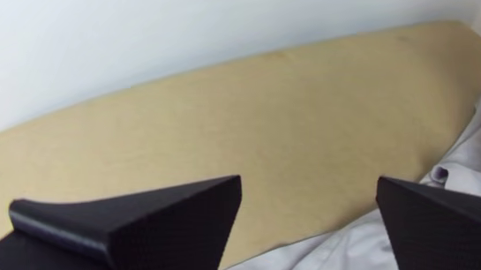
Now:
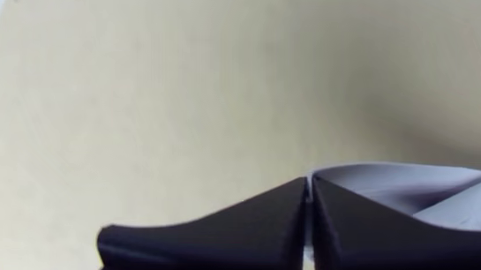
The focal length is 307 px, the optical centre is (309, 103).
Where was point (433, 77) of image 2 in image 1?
[292, 140]
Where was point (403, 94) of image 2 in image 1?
[264, 162]
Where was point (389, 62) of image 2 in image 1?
[250, 141]
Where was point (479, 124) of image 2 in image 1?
[345, 163]
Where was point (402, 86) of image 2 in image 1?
[263, 156]
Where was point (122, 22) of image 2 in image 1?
[62, 160]
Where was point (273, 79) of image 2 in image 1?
[162, 179]
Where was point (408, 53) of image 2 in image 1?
[266, 128]
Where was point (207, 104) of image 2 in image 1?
hidden
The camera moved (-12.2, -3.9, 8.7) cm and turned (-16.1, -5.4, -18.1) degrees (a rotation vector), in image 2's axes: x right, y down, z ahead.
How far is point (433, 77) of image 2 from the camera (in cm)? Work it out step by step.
In image 1: (292, 140)
Lens distortion: too large to triangulate
Depth: about 32.7 cm
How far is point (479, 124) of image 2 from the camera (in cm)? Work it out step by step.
In image 1: (345, 163)
Lens distortion: too large to triangulate
Depth: about 31.5 cm
